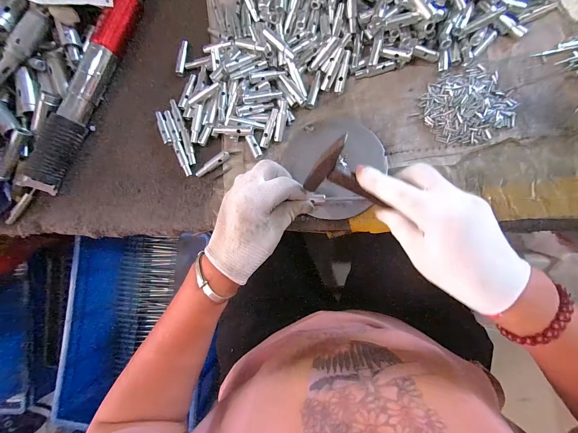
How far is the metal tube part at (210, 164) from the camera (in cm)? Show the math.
Endpoints: (196, 176), (229, 152)
True span: about 5.3 cm
Span in pixels = sqrt((229 - 196)^2 + (176 - 152)^2) = 41 px
Focal length: about 260 px
Distance from the camera = focal length * true span / span in pixels = 260 * 5.3 / 41 = 33.6 cm
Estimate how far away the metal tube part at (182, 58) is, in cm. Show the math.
Endpoints: (185, 40), (179, 76)
True span: about 5.2 cm
Span in pixels = sqrt((185 - 179)^2 + (76 - 40)^2) = 36 px
Distance from the camera = focal length * true span / span in pixels = 260 * 5.2 / 36 = 37.6 cm
